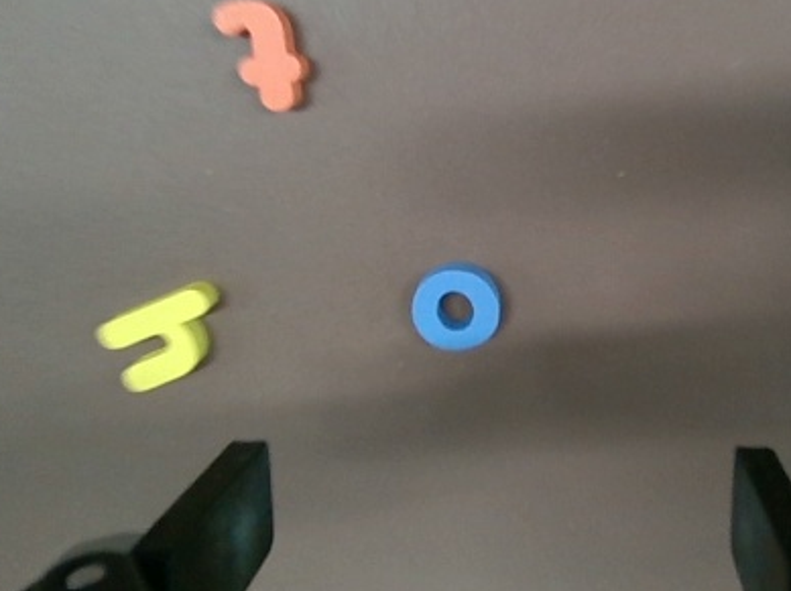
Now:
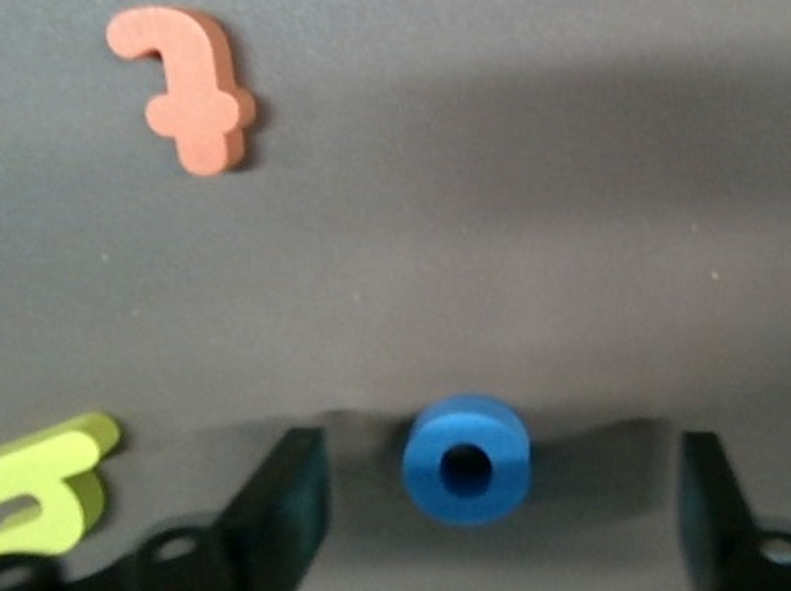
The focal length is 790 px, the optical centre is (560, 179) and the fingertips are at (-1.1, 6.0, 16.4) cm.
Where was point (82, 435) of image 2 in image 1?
[195, 293]
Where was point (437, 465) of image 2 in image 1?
[435, 307]
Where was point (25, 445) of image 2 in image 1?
[156, 301]
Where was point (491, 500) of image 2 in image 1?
[473, 331]
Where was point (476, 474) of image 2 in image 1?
[463, 312]
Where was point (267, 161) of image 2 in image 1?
[318, 102]
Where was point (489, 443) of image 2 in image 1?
[471, 292]
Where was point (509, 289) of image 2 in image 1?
[482, 186]
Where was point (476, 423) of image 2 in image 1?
[462, 278]
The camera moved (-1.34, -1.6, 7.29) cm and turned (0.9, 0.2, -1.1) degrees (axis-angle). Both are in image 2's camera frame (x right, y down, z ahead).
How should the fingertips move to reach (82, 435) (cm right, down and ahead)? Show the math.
In image 1: (195, 293)
Lens distortion: small
With the camera's turn undone = (195, 293) rotated by (-0.9, -0.2, 1.1) degrees = (189, 299)
Parallax in y = 299 - 435 = -136 px
Pixels from centre = 299 - 179 = 120 px
Depth = (focal length * move down - pixels from centre * move ahead) / parallax = (790 * (-1.6) - 120 * 7.29) / (-136) = (-1264 - 874.8) / (-136) = -2138.8 / (-136) = 15.7 cm
Right of the camera ~ -9.6 cm
Down from the camera ~ 5.2 cm
Offset = (right, down, depth) - fingertips = (-9.6, 5.2, 15.7) - (-1.1, 6.0, 16.4) = (-8.5, -0.8, -0.7) cm
Would the fingertips close on that exact spot? no
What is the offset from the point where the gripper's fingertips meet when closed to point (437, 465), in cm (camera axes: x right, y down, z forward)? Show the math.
In image 1: (435, 307)
Lens distortion: small
With the camera's turn undone = (435, 307) rotated by (-0.9, -0.2, 1.1) degrees = (429, 317)
Parallax in y = 317 - 465 = -148 px
Pixels from centre = 317 - 179 = 138 px
Depth = (focal length * move down - pixels from centre * move ahead) / parallax = (790 * (-1.6) - 138 * 7.29) / (-148) = (-1264 - 1006.02) / (-148) = -2270.02 / (-148) = 15.3 cm
Right of the camera = (x - centre x) * depth / focal length = (437 - 560) * 15.3 / 790 = -2.4 cm
Down from the camera = (y - centre y) * depth / focal length = (465 - 179) * 15.3 / 790 = 5.5 cm
Offset = (right, down, depth) - fingertips = (-2.4, 5.5, 15.3) - (-1.1, 6.0, 16.4) = (-1.3, -0.5, -1.1) cm
Would the fingertips close on that exact spot? yes
